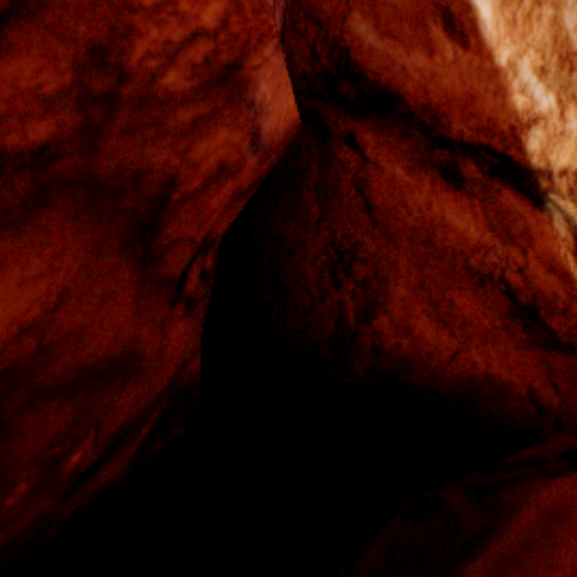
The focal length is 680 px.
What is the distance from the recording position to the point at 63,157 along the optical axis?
10.0ft

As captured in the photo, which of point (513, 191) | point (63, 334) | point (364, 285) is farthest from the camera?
point (513, 191)

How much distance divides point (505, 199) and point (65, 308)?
15.2 feet

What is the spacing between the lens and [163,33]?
3.15m

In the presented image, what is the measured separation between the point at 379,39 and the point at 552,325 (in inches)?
128

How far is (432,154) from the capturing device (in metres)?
6.44

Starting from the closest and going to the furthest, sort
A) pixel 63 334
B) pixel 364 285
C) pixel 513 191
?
pixel 63 334, pixel 364 285, pixel 513 191

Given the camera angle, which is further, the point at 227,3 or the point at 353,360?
the point at 353,360

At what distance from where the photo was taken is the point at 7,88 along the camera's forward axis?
109 inches

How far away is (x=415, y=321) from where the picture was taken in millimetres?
6266

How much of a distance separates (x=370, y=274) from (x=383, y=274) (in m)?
0.13

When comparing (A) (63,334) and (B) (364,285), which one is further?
(B) (364,285)

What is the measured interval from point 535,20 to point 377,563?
5199 millimetres

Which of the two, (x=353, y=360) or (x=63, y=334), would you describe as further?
(x=353, y=360)

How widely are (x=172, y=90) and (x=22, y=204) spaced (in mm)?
908

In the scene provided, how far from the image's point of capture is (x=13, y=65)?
2.76 meters

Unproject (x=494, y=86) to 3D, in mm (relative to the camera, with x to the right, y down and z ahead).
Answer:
(2040, -2020, 6651)

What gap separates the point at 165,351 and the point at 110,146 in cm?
150

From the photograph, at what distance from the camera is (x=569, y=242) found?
6819 millimetres

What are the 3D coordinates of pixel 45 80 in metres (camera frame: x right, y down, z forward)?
(-1.05, -0.91, 2.87)

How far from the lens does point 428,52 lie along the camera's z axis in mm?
6552

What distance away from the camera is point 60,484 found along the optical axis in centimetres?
387

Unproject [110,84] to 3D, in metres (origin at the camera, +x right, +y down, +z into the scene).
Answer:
(-0.83, -0.95, 3.08)
